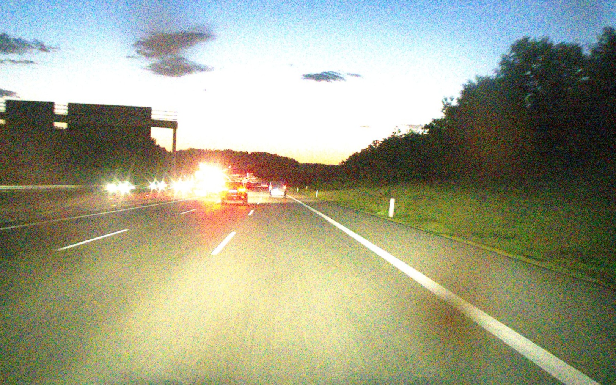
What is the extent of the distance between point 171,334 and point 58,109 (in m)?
63.8

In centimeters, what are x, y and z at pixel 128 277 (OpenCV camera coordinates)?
(-292, 132, 991)

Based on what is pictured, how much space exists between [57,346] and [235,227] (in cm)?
1605

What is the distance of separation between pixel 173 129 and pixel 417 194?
3181 centimetres

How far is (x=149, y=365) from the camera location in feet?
16.8

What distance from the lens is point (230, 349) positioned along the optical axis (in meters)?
5.66

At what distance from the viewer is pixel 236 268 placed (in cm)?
1113

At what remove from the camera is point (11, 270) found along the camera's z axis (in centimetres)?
1020

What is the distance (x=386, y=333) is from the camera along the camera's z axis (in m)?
6.43

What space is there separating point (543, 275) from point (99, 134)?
60.9 metres

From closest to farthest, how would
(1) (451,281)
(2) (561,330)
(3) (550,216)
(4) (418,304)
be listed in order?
(2) (561,330), (4) (418,304), (1) (451,281), (3) (550,216)

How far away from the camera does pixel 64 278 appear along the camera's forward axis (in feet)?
31.5

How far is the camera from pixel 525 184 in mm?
29196

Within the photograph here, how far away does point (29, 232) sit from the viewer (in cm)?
1774

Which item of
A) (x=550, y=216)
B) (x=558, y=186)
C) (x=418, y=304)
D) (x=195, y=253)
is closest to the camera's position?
(x=418, y=304)

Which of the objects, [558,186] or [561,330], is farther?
[558,186]

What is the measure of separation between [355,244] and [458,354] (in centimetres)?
1039

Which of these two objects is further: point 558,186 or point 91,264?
point 558,186

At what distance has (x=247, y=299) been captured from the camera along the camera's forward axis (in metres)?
8.17

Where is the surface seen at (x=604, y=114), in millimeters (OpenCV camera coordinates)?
(22827, -5750, 47727)

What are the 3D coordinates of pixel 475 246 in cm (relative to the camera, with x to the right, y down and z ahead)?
(446, 137, 1643)

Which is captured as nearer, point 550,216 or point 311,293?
point 311,293

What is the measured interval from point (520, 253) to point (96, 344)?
36.8 ft
